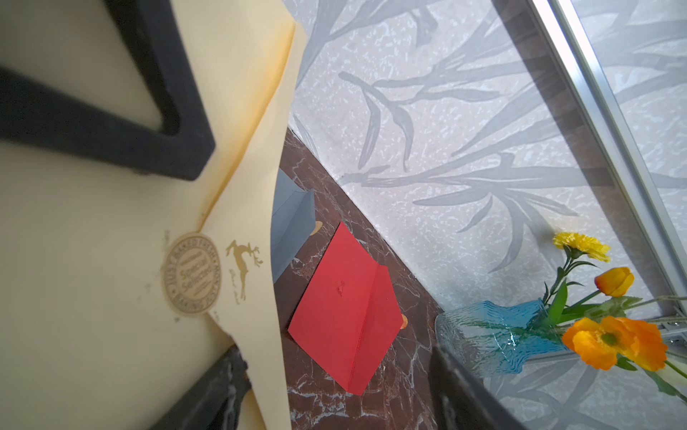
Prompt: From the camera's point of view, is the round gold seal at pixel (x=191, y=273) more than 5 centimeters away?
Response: yes

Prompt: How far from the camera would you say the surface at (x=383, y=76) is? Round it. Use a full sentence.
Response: The distance between the camera and the surface at (x=383, y=76) comes out to 43 centimeters.

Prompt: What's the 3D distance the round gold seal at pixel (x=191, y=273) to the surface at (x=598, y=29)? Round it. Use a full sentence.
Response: The distance of the round gold seal at pixel (x=191, y=273) from the surface at (x=598, y=29) is about 54 centimeters.

